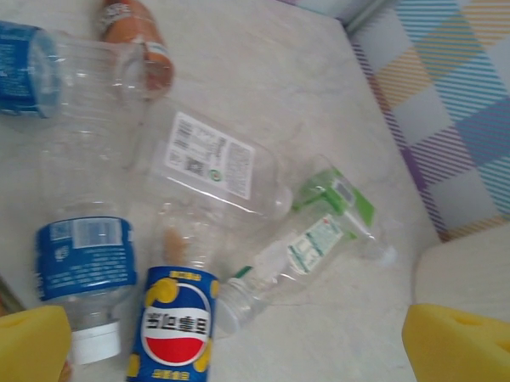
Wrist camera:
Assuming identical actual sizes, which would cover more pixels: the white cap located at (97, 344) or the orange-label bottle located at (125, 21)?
The white cap

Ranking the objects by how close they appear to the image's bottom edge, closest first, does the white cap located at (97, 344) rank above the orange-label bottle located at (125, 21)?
Yes

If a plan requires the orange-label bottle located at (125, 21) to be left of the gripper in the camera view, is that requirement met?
Yes

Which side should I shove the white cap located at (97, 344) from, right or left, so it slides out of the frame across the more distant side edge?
Left

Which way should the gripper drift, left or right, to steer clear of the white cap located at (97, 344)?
Right

